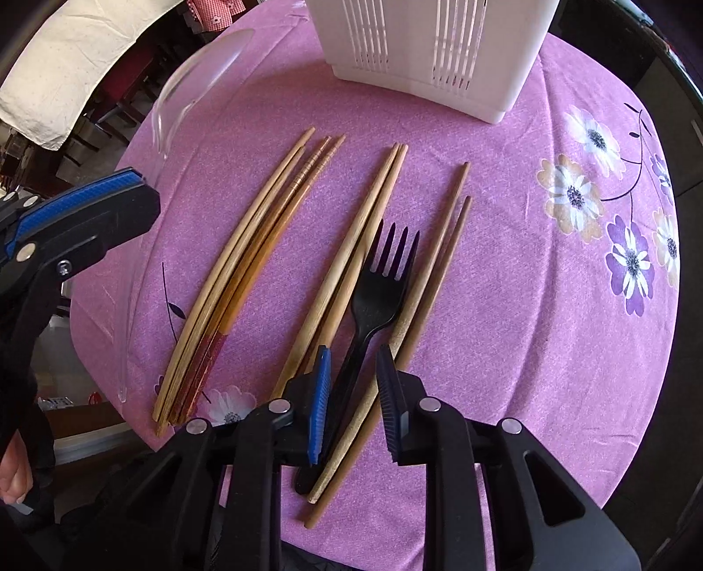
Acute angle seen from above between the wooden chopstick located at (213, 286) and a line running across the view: 59 degrees
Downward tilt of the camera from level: 79 degrees
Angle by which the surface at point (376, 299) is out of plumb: 88 degrees
